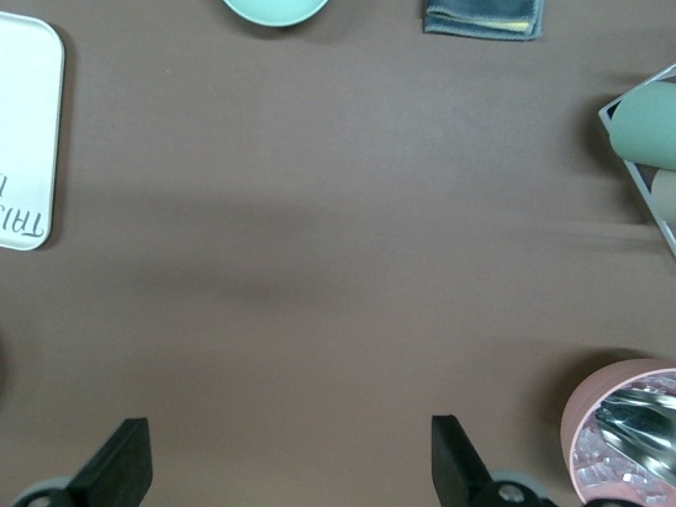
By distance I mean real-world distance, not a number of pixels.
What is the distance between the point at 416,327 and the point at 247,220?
9.44 inches

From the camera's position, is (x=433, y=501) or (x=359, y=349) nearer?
(x=359, y=349)

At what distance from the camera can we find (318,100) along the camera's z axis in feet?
1.743

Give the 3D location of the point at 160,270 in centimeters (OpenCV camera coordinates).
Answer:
(-21.6, 2.1, 57.5)

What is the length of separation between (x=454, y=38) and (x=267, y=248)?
313 millimetres

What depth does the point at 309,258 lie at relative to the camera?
1.862ft

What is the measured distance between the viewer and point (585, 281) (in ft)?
1.851

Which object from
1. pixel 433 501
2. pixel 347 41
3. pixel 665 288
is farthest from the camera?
pixel 433 501

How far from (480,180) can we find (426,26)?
177mm

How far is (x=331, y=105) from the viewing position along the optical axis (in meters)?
0.532

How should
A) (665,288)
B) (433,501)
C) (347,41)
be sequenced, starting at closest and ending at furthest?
(347,41) → (665,288) → (433,501)

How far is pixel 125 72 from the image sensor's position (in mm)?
530

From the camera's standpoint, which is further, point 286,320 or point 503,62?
point 286,320

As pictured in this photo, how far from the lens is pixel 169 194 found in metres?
0.556

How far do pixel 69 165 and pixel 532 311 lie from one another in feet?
1.887

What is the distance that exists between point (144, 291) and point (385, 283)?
29.4 cm

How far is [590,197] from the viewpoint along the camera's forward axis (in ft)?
1.788

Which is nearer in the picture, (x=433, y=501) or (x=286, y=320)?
(x=286, y=320)

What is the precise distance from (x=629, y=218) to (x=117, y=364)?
0.641 metres

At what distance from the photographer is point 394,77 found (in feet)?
1.721

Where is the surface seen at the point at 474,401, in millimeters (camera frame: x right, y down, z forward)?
(169, 184, 598)

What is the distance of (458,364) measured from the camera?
0.589m

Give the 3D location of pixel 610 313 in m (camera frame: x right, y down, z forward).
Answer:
(0.321, 0.071, 0.571)
